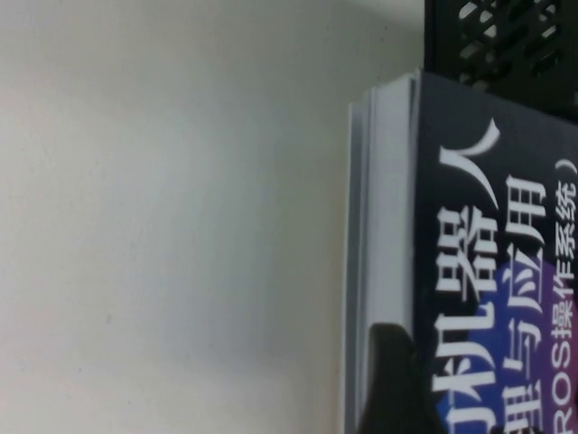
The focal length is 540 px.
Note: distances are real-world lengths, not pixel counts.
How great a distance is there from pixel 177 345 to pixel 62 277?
6.0 centimetres

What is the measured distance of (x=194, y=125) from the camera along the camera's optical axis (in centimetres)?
27.7

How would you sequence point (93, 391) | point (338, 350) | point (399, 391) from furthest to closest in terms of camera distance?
1. point (338, 350)
2. point (93, 391)
3. point (399, 391)

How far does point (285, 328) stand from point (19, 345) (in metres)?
0.129

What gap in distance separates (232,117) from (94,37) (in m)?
0.076

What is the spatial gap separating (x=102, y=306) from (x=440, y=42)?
265 millimetres

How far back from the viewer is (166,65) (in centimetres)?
27.2

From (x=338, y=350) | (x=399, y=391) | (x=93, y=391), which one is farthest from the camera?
(x=338, y=350)

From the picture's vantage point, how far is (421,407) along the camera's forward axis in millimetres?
77

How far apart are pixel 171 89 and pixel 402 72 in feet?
0.586

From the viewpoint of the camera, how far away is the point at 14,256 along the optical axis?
0.220 metres

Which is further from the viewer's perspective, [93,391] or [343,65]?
[343,65]

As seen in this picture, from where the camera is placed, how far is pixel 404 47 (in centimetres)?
38.3

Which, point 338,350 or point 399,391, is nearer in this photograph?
point 399,391

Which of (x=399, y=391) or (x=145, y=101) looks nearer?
(x=399, y=391)

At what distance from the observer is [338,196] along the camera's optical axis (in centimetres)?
32.8

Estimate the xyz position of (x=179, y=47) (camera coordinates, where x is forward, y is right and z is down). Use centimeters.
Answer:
(27.8, -5.4, -9.0)

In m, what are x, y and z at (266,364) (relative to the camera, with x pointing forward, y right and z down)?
(0.280, -0.010, 0.072)

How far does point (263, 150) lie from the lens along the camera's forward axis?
0.984 feet

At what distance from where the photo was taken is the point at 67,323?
227mm

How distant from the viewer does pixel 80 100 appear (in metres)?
0.245

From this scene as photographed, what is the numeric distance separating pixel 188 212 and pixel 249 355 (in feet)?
0.256

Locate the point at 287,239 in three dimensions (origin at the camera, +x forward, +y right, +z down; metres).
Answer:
(0.300, 0.001, 0.008)
